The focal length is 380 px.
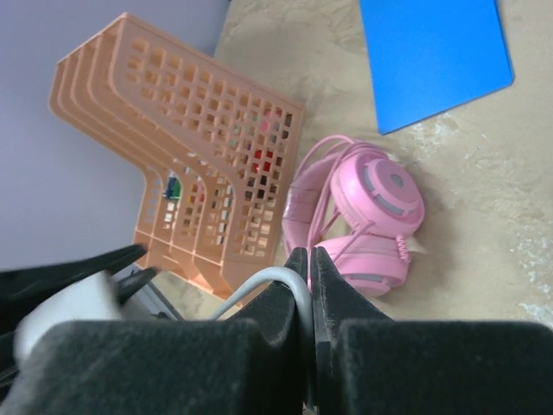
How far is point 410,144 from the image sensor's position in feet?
1.42

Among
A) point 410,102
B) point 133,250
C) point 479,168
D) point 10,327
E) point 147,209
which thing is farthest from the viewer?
point 147,209

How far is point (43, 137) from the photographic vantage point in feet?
2.54

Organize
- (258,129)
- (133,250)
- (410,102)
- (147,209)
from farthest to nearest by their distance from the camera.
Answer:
(147,209)
(258,129)
(410,102)
(133,250)

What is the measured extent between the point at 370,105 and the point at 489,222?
22.4 centimetres

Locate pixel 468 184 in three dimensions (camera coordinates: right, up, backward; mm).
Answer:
(199, 24, -371)

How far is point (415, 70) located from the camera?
439mm

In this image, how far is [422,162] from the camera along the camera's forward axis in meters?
0.42

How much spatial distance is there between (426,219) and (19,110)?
2.462 feet

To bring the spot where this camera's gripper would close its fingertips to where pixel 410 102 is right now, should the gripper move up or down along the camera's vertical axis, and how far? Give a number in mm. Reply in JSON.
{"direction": "up", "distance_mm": 144}

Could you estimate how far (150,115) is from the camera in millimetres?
440

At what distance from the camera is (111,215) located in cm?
88.9

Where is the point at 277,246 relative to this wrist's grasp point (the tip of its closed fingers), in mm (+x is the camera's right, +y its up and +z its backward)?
(-10, -43, -428)

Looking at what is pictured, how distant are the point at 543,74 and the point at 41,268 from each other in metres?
0.44

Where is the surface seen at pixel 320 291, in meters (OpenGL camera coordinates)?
(0.012, -0.022, -0.095)

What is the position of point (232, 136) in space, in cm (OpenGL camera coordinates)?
(-5.8, 9.5, -51.1)

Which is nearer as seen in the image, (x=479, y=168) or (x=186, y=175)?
(x=479, y=168)

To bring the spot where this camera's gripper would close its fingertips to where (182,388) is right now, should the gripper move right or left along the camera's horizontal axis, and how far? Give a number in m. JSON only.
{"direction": "left", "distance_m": 0.021}

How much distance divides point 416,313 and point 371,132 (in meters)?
0.23

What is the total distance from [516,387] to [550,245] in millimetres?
355

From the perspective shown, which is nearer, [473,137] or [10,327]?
[10,327]

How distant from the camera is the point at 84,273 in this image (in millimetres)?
251

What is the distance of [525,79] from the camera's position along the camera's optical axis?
346mm

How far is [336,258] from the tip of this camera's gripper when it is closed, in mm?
204

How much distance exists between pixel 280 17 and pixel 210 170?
324mm

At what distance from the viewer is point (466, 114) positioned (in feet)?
1.27

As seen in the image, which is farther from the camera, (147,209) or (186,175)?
(147,209)
